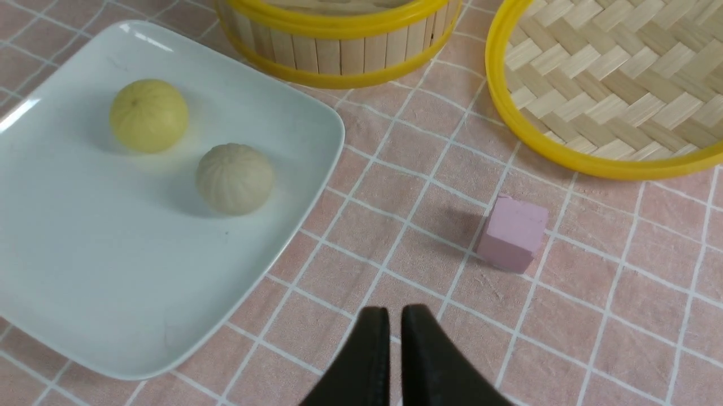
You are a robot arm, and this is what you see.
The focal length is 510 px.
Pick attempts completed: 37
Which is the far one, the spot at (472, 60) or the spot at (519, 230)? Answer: spot at (472, 60)
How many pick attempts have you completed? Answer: 37 pick attempts
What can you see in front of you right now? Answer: I see a pale plate holding two round objects, a small block, and woven basket pieces with coloured rims, all on a tiled-looking surface, with my dark gripper tips at the bottom.
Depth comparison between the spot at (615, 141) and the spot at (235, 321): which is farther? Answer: spot at (615, 141)
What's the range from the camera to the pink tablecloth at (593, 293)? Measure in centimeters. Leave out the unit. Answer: 34.5
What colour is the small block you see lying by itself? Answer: Pinkish purple
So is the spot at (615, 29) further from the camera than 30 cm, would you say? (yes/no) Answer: Yes.
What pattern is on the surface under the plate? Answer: A grid of pale lines
